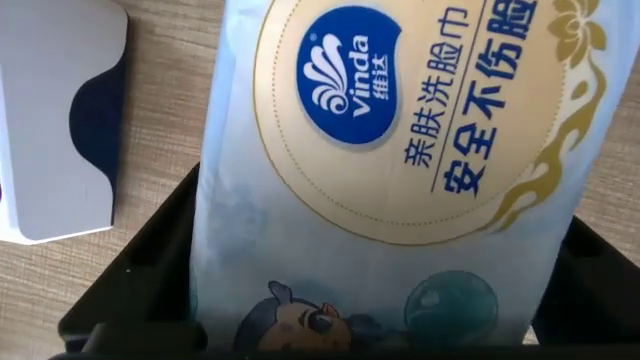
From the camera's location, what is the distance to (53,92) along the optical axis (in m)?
0.126

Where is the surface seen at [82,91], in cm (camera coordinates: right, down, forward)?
(-10.2, -3.7, 13.8)

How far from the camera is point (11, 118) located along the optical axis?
113 millimetres

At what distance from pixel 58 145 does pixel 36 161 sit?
1.1 cm

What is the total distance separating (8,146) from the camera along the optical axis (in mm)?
113

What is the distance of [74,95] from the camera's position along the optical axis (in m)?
0.135

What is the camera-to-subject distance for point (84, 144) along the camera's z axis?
143 mm

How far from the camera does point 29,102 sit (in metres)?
0.118

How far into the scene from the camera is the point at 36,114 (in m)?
0.121

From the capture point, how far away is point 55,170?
0.432ft

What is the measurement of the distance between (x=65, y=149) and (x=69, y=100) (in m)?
0.020

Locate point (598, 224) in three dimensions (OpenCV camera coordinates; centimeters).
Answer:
(12.8, 2.1, 14.9)

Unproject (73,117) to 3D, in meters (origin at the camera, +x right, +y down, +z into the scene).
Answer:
(-0.104, -0.026, 0.136)

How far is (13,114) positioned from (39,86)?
0.56 inches

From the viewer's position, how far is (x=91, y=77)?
14.1 cm
